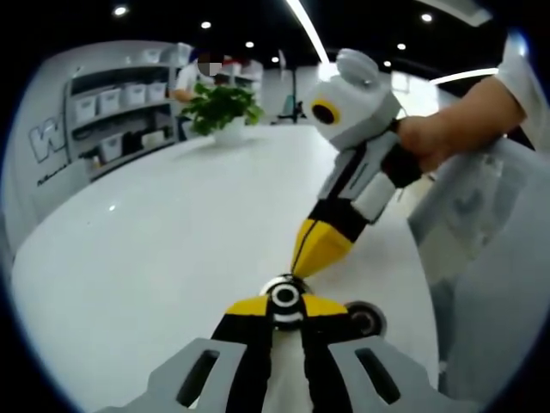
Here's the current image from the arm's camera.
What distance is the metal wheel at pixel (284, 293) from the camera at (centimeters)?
It's about 12.8 centimeters away.

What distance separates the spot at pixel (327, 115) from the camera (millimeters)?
The camera is 138 millimeters from the spot at pixel (327, 115).

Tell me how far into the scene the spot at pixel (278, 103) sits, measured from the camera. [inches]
172.2 inches.

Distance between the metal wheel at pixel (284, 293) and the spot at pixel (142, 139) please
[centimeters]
~244.6 centimeters

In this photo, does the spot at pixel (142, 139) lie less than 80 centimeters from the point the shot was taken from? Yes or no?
No.

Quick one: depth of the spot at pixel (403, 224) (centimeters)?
That's 23.1 centimeters.

